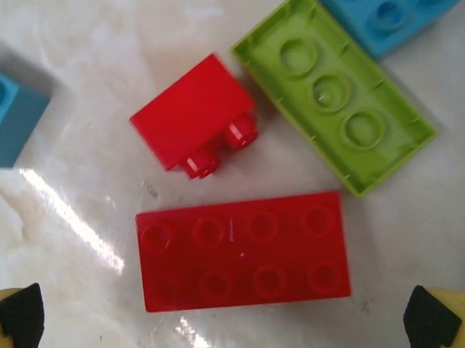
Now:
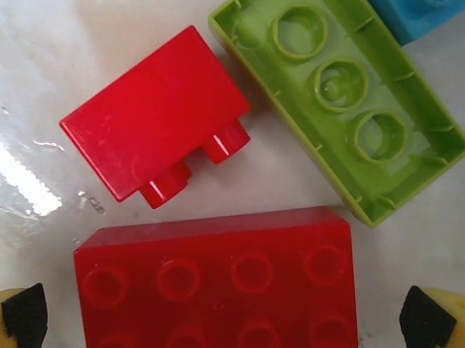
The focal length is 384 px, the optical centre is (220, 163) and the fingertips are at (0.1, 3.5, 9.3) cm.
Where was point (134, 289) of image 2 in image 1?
[177, 240]
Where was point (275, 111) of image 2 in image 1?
[281, 113]
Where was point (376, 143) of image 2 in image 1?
[363, 136]
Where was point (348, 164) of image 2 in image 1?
[339, 151]
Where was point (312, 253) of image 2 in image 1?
[307, 211]
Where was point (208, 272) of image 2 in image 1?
[229, 228]
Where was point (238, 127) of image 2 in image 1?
[248, 120]
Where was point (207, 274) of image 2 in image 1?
[229, 230]
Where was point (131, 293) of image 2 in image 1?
[175, 243]
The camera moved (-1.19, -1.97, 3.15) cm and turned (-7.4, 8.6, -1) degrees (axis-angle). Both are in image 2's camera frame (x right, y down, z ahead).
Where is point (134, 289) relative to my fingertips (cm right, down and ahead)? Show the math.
Match in image 1: (177, 240)
Lens distortion: small
Corrected for the turn = (177, 240) rotated by (7.4, -8.6, 1) degrees = (117, 190)
Parallax in y = 190 - 289 = -99 px
Pixels from centre = 190 - 163 = 27 px
Depth = (focal length × move down - pixels from centre × move ahead) / parallax = (384 × (-1.97) - 27 × 3.15) / (-99) = (-756.48 - 85.05) / (-99) = -841.53 / (-99) = 8.5 cm
Right of the camera = (x - centre x) × depth / focal length = (134 - 220) × 8.5 / 384 = -1.9 cm
Down from the camera = (y - centre y) × depth / focal length = (289 - 163) × 8.5 / 384 = 2.8 cm
Offset = (right, down, depth) - fingertips = (-1.9, 2.8, 8.5) - (0.1, 3.5, 9.3) = (-2.0, -0.7, -0.8) cm
Between the fingers? maybe
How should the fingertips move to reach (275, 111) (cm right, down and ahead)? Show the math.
Match in image 1: (281, 113)
Lens distortion: small
Corrected for the turn = (281, 113) rotated by (7.4, -8.6, 1) degrees = (225, 63)
Parallax in x = 225 - 275 = -50 px
Pixels from centre = 225 - 220 = 5 px
Depth = (focal length × move right - pixels from centre × move ahead) / parallax = (384 × (-1.19) - 5 × 3.15) / (-50) = (-456.96 - 15.75) / (-50) = -472.71 / (-50) = 9.5 cm
Right of the camera = (x - centre x) × depth / focal length = (275 - 220) × 9.5 / 384 = 1.4 cm
Down from the camera = (y - centre y) × depth / focal length = (111 - 163) × 9.5 / 384 = -1.3 cm
Offset = (right, down, depth) - fingertips = (1.4, -1.3, 9.5) - (0.1, 3.5, 9.3) = (1.3, -4.8, 0.2) cm
Between the fingers? no
